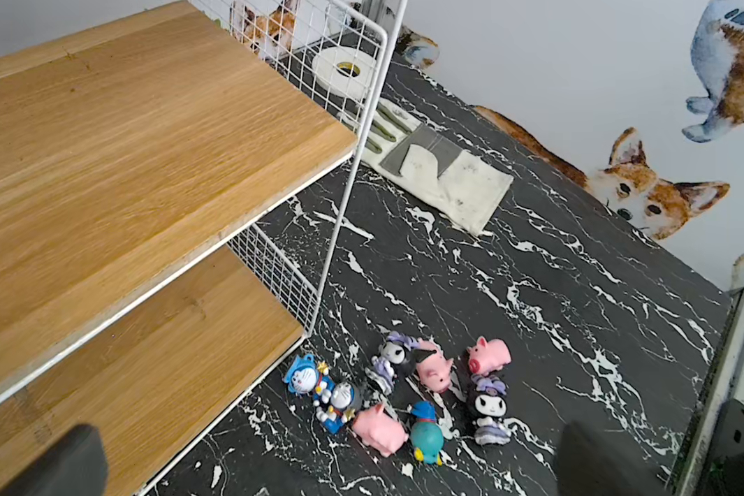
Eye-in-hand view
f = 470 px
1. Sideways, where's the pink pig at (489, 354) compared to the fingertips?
15.9 cm right.
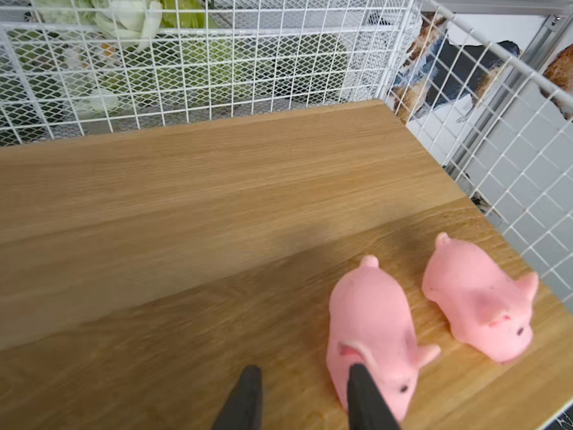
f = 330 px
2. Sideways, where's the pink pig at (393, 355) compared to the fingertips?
2.6 cm right.
